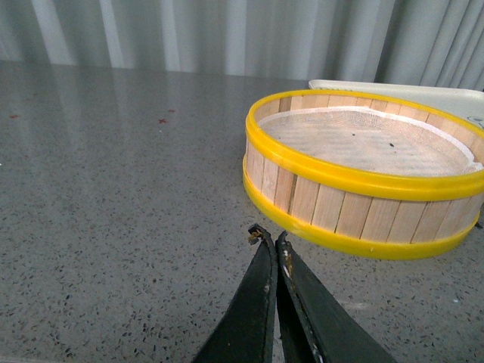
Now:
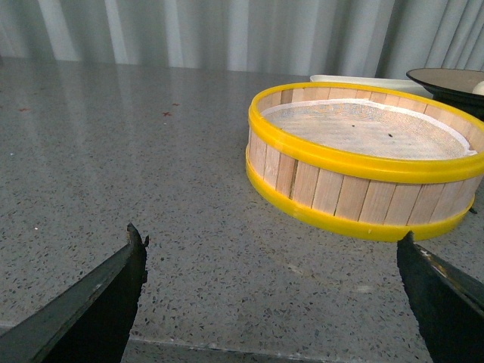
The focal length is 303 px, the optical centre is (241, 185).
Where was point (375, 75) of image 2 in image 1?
[375, 78]
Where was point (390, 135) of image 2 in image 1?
[391, 145]
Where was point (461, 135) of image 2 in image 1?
[465, 146]
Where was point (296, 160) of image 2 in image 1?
[295, 175]
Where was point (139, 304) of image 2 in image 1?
[129, 332]
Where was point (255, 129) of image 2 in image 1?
[252, 141]
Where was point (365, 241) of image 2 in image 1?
[367, 259]
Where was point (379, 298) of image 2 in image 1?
[383, 323]
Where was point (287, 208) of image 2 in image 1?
[286, 223]
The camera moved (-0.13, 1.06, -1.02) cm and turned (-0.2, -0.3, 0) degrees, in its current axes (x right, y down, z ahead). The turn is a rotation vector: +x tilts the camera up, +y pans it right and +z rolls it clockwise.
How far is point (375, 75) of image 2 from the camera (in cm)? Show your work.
Same point in image 1: (375, 78)
Lens distortion: small
With the camera's turn undone = (375, 78) rotated by (0.2, 0.3, 0) degrees = (377, 77)
Shift in x = 377 − 375 = 2 px, too small to triangulate
Depth ≈ 73.5 cm
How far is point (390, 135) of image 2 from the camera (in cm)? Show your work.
Same point in image 1: (391, 145)
Lens distortion: small
With the camera's turn undone = (391, 145) rotated by (0.2, 0.3, 0) degrees = (393, 144)
Shift in y = 144 − 135 = 9 px, too small to triangulate
Depth ≈ 33.7 cm
